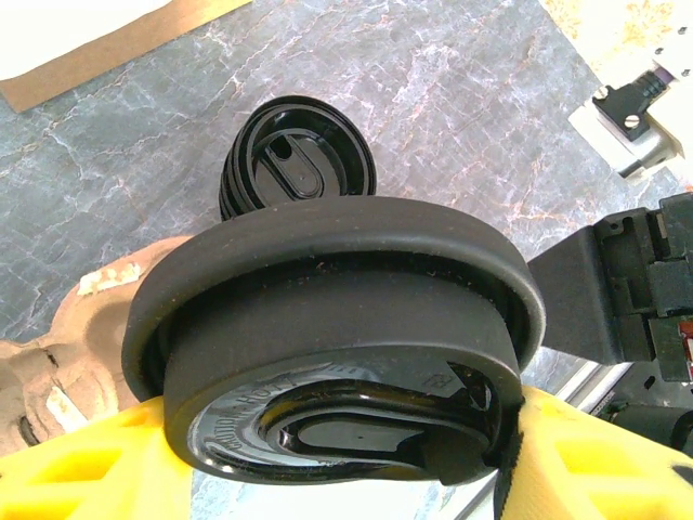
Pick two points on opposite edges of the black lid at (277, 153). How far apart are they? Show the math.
Physical span ≈ 9.0 cm
Opposite edges: (225, 163), (364, 139)
Span in pixels = √((364 - 225)² + (163 - 139)²) = 141 px
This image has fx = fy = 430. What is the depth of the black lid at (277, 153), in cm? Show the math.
Depth = focal length × physical span / span in pixels = 430 × 9.0 / 141 = 27.4 cm
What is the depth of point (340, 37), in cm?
38.6
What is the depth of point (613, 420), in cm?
33.6
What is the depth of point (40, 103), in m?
0.299
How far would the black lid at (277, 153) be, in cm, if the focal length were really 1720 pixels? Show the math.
Depth = focal length × physical span / span in pixels = 1720 × 9.0 / 141 = 109.8 cm
